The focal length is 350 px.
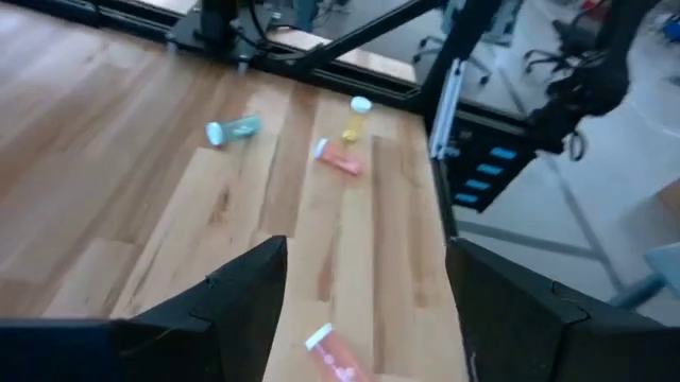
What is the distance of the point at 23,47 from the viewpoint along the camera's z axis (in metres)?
0.43

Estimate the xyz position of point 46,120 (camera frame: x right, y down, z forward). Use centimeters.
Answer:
(-31.8, -7.9, 36.5)

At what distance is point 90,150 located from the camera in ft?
1.17

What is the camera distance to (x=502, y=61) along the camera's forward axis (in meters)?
3.14

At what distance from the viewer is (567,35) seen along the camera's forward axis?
2897 mm

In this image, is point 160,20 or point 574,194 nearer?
point 160,20

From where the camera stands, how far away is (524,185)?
1957mm

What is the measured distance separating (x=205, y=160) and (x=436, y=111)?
1.232 feet

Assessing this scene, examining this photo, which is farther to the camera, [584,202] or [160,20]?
[584,202]

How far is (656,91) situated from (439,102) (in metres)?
4.56

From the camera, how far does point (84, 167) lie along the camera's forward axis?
13.44 inches

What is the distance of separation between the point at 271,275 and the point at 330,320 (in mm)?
245

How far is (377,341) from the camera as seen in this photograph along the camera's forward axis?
31.1 cm

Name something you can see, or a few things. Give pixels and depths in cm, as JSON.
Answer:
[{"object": "teal bottle", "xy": [233, 129], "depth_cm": 41.5}, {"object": "yellow bottle", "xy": [356, 120], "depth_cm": 46.3}]

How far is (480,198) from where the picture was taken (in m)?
0.70

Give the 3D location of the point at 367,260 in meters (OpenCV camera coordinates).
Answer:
(0.026, 0.071, 0.364)

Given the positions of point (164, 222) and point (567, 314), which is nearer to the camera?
point (567, 314)

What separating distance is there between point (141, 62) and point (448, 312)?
0.51 metres
